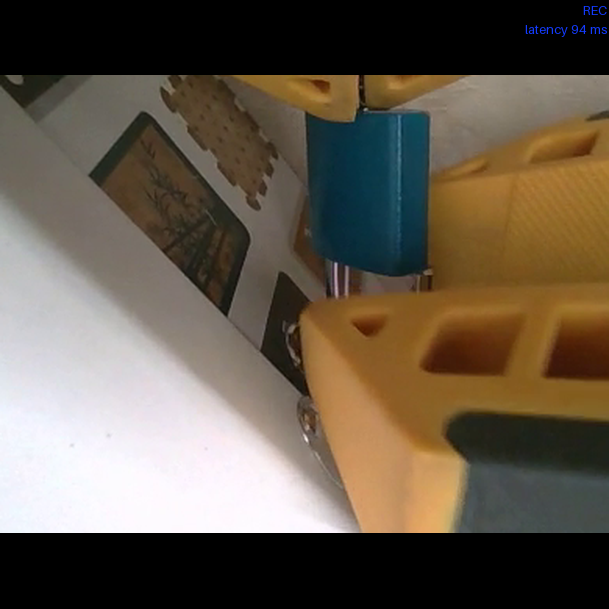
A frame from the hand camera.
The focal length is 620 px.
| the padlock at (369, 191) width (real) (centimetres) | 2.0 |
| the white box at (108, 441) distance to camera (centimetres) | 8.4 |
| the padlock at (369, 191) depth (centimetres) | 9.3 |
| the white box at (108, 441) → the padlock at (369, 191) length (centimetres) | 5.1 |
